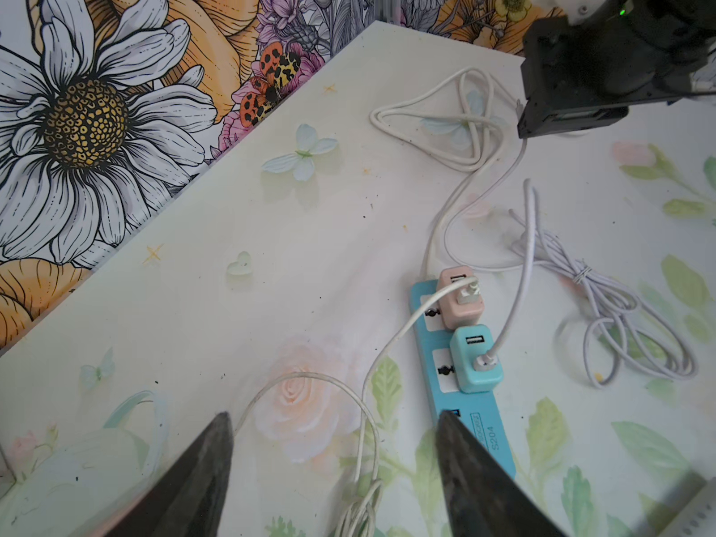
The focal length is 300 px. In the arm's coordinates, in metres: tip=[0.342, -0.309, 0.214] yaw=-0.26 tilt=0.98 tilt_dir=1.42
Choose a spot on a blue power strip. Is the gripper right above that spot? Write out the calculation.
Blue power strip: pixel (476, 409)
Going straight down, the gripper lands at: (374, 434)
Offset right in the picture ≈ 0.085 m
Offset up in the picture ≈ 0.016 m
Picture right, in the arm's axes = (cos(yaw), sin(yaw)) = (cos(-0.26), sin(-0.26)) = (0.966, -0.257)
Picture up, in the arm's axes = (-sin(yaw), cos(yaw)) = (0.257, 0.966)
Move = offset right · picture right + offset up · picture up = 0.085 · (0.966, -0.257) + 0.016 · (0.257, 0.966) = (0.086, -0.006) m
New position = tip + move = (0.342, -0.309) + (0.086, -0.006) = (0.428, -0.315) m
Distance to move = √(0.086² + (-0.006)²) = 0.086 m
Lined up (within 0.02 m)? 0.086 ≥ 0.02, so no
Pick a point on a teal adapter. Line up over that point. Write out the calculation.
Teal adapter: pixel (470, 343)
Going straight down, the gripper lands at: (374, 434)
Offset right in the picture ≈ 0.079 m
Offset up in the picture ≈ 0.055 m
Picture right, in the arm's axes = (cos(yaw), sin(yaw)) = (cos(-0.26), sin(-0.26)) = (0.966, -0.257)
Picture up, in the arm's axes = (-sin(yaw), cos(yaw)) = (0.257, 0.966)
Move = offset right · picture right + offset up · picture up = 0.079 · (0.966, -0.257) + 0.055 · (0.257, 0.966) = (0.090, 0.033) m
New position = tip + move = (0.342, -0.309) + (0.090, 0.033) = (0.432, -0.276) m
Distance to move = √(0.090² + 0.033²) = 0.096 m
Lined up before moving (within 0.02 m)? 0.096 ≥ 0.02, so no
